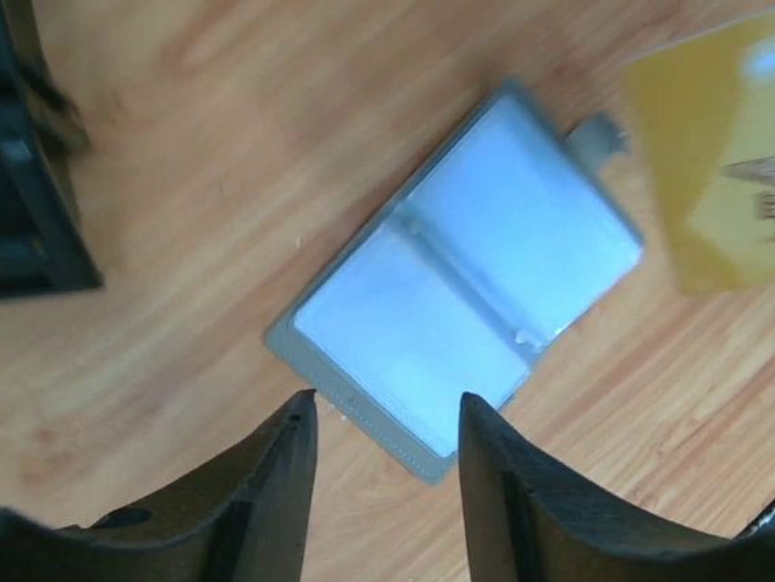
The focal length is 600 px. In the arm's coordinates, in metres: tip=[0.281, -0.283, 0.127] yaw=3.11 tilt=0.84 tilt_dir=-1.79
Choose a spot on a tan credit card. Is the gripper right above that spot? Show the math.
Tan credit card: pixel (763, 99)
Spot straight below the gripper: (336, 359)
Error right in the image: about 0.066 m
Error up in the image: about 0.067 m
Image right, in the arm's axes = (cos(yaw), sin(yaw)) = (cos(3.11), sin(3.11)) = (-1.000, 0.032)
Image up, in the arm's axes = (-sin(yaw), cos(yaw)) = (-0.032, -1.000)
Move = error right * image right + error up * image up = 0.066 * (-1.000, 0.032) + 0.067 * (-0.032, -1.000) = (-0.068, -0.065) m
New position = tip + move = (0.281, -0.283) + (-0.068, -0.065) = (0.213, -0.348) m
Length of the move = sqrt((-0.068)^2 + (-0.065)^2) = 0.094 m
Lined up (within 0.02 m)? 0.094 >= 0.02, so no
